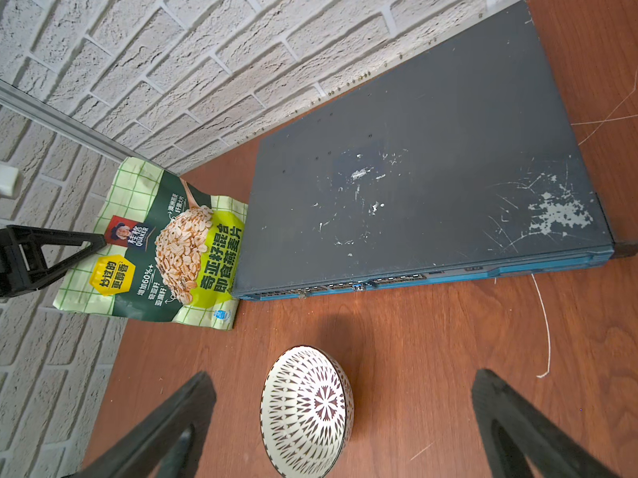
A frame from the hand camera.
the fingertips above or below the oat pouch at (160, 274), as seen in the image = Below.
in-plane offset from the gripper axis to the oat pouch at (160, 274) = Left by 281 mm; down by 144 mm.
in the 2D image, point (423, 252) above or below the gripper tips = Above.
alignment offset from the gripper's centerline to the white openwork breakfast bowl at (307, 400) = Left by 47 mm; down by 220 mm.
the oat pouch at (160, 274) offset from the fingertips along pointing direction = 274 mm.
